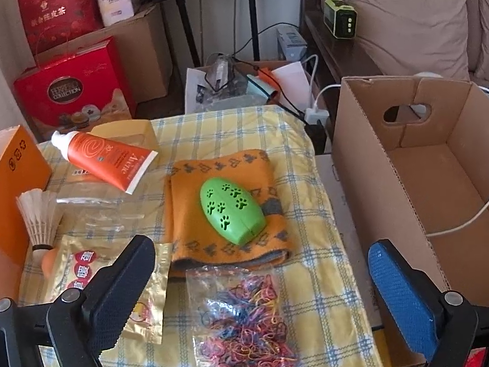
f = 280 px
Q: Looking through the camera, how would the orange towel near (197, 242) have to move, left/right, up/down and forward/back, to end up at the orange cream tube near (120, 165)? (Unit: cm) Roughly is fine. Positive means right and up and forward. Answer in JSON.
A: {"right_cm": -7, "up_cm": 7, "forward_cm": 0}
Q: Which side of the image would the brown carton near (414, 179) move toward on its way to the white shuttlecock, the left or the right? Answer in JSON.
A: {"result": "left"}
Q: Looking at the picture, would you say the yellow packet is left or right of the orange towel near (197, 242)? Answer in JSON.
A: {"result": "left"}
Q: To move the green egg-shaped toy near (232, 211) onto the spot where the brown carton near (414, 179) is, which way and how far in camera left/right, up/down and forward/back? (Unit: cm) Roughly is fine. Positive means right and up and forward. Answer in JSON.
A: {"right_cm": 27, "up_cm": 1, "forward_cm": 16}
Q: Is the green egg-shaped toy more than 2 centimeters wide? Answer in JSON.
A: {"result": true}
